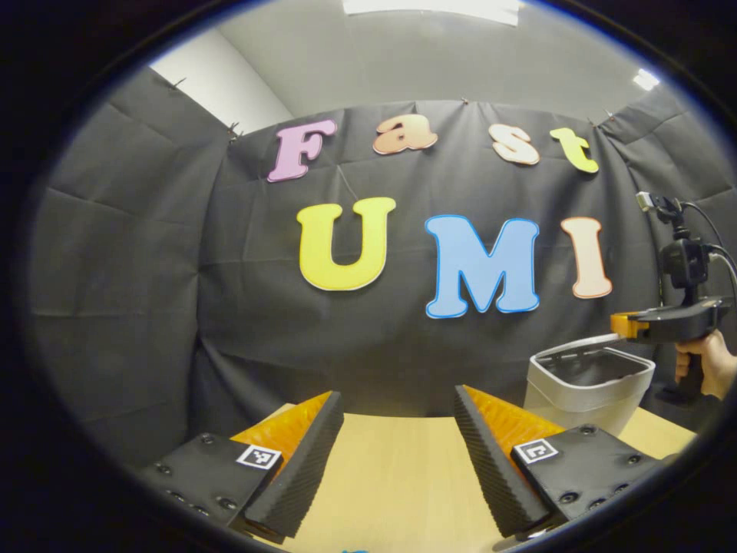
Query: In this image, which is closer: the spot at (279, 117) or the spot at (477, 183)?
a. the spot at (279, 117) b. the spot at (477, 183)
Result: b.
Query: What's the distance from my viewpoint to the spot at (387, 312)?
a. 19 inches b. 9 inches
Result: a.
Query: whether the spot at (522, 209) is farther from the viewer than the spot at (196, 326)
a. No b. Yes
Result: a.
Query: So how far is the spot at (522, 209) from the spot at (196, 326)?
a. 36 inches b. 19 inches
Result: a.
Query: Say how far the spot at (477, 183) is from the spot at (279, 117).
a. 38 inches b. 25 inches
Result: a.
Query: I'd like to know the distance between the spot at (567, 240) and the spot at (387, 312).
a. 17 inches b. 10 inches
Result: a.
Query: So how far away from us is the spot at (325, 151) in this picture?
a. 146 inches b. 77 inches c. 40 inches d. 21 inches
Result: d.
